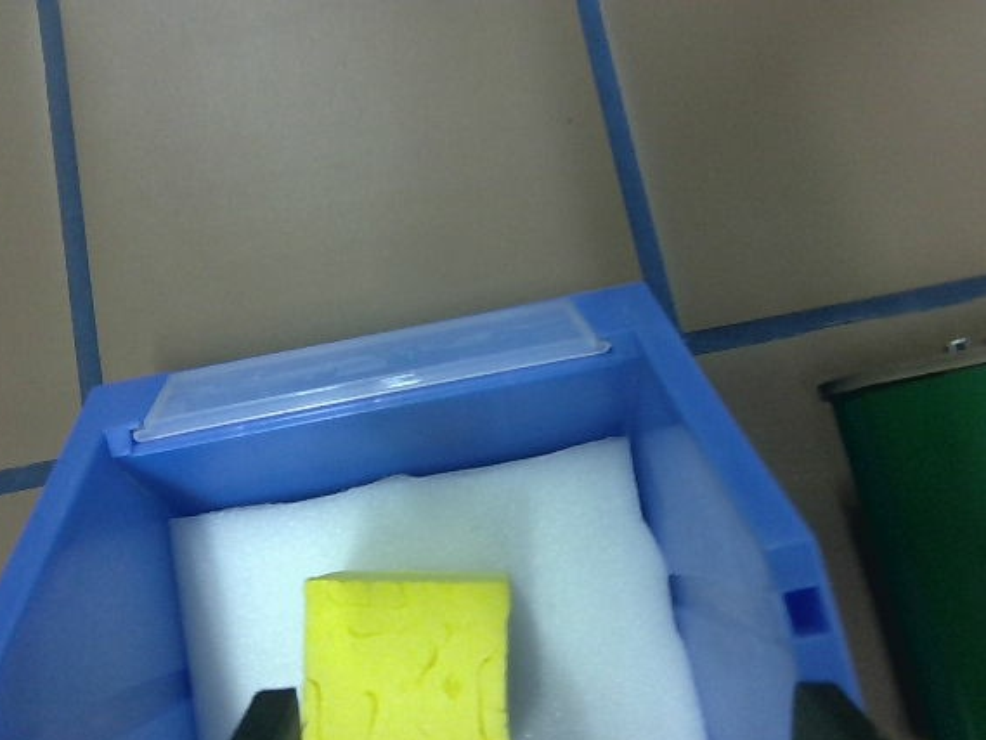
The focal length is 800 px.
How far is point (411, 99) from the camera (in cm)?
34.5
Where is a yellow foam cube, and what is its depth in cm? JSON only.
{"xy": [406, 650], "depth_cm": 21.8}
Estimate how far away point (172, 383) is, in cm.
27.3
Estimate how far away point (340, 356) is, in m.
0.270
